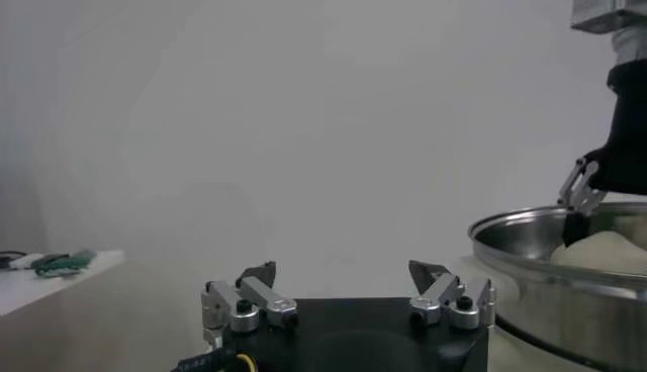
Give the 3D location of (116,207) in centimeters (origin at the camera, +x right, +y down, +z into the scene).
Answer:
(-42.7, 3.8, 67.0)

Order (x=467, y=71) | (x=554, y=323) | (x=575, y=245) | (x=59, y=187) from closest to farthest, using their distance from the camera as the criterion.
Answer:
(x=554, y=323), (x=575, y=245), (x=467, y=71), (x=59, y=187)

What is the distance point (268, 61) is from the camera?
24.98 inches

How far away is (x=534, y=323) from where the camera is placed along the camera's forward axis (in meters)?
0.27

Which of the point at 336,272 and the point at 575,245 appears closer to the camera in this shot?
the point at 575,245

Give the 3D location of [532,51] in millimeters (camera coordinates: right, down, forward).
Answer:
(382, -256, 611)

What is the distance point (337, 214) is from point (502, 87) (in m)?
0.39

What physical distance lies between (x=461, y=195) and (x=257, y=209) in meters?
0.40

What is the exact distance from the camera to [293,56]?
63.2 cm

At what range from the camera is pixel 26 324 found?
696mm

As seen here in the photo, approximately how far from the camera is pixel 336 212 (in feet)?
2.14

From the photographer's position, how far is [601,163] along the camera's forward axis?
0.32 metres

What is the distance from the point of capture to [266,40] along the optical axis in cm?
63.1

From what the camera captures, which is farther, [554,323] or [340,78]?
[340,78]

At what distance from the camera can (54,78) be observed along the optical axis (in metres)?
0.65

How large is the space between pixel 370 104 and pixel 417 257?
12.21 inches

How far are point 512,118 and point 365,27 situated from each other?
0.33 m

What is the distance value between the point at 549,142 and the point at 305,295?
0.56m

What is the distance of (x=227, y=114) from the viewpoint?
64.6 centimetres

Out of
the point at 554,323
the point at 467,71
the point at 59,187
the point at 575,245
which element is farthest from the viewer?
the point at 59,187

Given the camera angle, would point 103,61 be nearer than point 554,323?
No

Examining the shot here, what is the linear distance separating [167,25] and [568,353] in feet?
2.50

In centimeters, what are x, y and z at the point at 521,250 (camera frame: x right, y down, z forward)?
(25.7, 8.1, 43.6)
